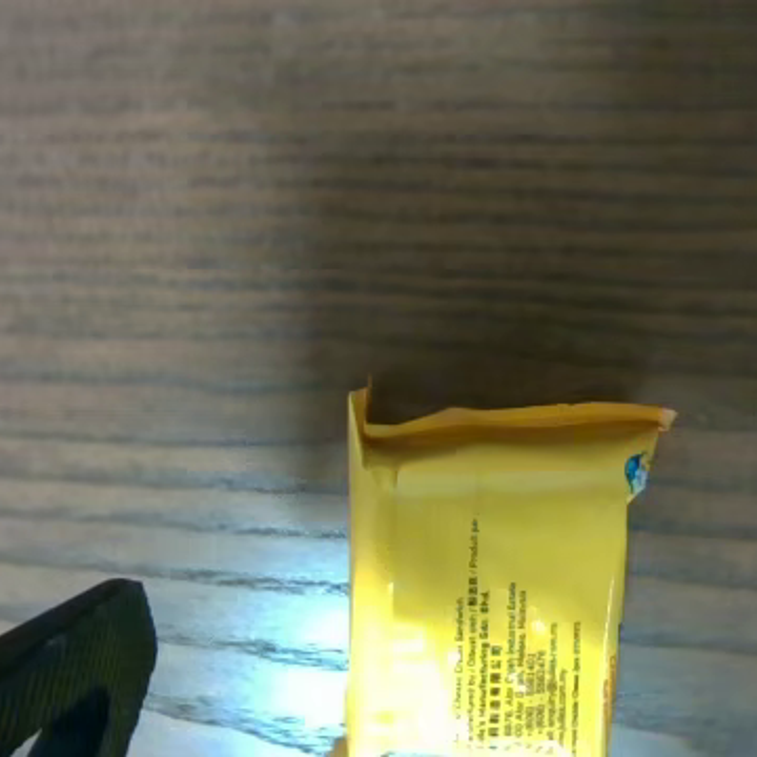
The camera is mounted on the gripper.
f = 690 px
the yellow Apollo packet at (490,490) relative to gripper: 0.01 m right, then 0.00 m up, then 0.03 m forward
